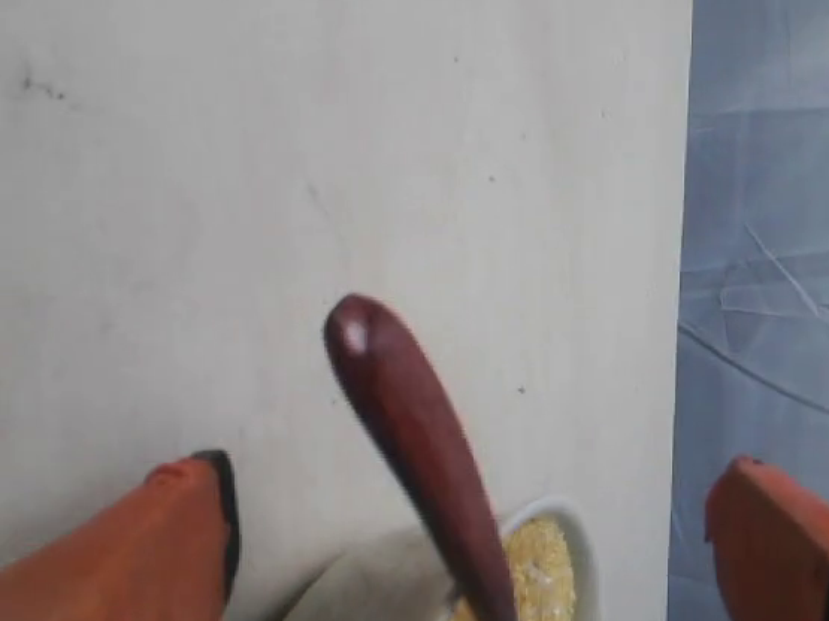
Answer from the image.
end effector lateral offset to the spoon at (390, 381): Left by 14 mm
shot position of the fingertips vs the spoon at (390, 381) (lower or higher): Lower
